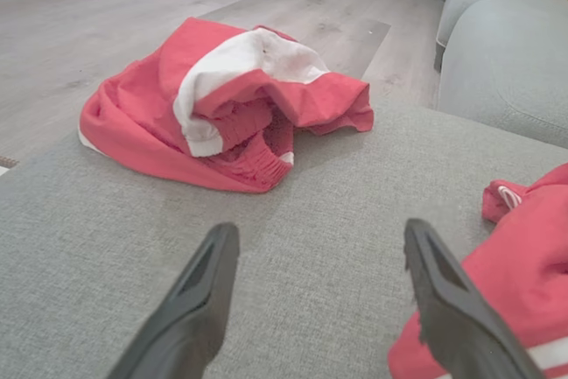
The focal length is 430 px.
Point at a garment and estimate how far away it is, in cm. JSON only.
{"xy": [196, 114], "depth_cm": 23.6}
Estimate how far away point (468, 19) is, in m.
1.36
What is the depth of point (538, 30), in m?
1.07
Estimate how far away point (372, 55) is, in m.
1.84
